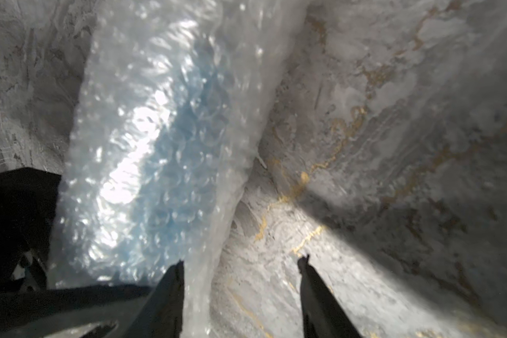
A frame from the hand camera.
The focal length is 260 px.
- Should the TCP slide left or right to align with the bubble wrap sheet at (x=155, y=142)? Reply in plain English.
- To reach the bubble wrap sheet at (x=155, y=142), the hand has to go left.
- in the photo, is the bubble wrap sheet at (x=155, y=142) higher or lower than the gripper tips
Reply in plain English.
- The bubble wrap sheet at (x=155, y=142) is higher in the photo.
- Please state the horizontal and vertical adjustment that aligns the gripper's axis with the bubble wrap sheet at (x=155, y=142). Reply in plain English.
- In the end effector's frame, pointing the fingers straight at the bubble wrap sheet at (x=155, y=142) calls for a shift of 34 mm left and 41 mm up.
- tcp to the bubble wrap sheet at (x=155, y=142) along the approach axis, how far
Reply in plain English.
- The bubble wrap sheet at (x=155, y=142) lies ahead of the gripper tips, along the gripper axis, by 23 mm.
